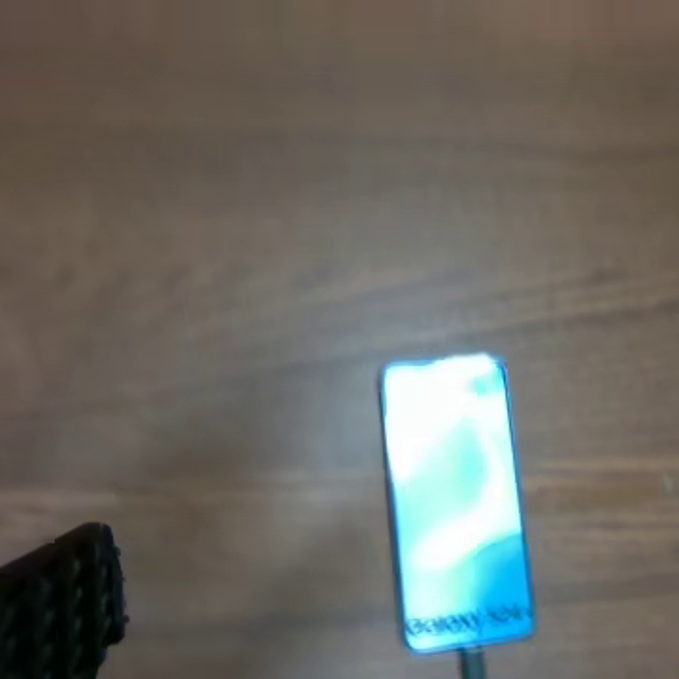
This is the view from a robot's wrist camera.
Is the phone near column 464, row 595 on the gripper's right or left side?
right
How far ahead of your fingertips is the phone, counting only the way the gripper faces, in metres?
about 0.172 meters
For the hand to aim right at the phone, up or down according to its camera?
down
